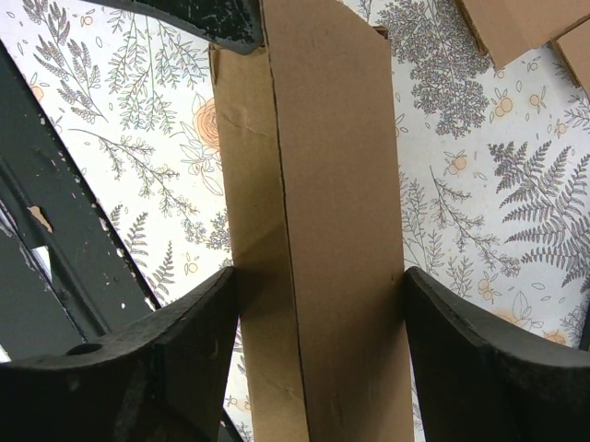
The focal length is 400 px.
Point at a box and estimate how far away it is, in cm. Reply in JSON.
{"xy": [304, 91], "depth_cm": 10.3}
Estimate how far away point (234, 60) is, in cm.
11.4
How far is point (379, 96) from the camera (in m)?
0.129
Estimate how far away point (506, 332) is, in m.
0.084
